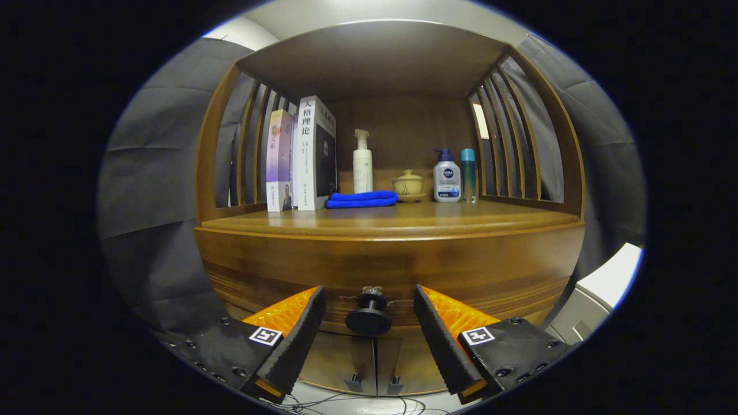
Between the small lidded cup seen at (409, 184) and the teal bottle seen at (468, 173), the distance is 14.8 cm.
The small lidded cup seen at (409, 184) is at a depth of 40.3 cm.
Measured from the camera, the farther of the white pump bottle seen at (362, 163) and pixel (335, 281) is the white pump bottle seen at (362, 163).
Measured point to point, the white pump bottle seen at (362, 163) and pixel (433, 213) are 22.8 cm apart.
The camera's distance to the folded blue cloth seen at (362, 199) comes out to 35.5 cm.
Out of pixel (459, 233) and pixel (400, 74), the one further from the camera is pixel (400, 74).
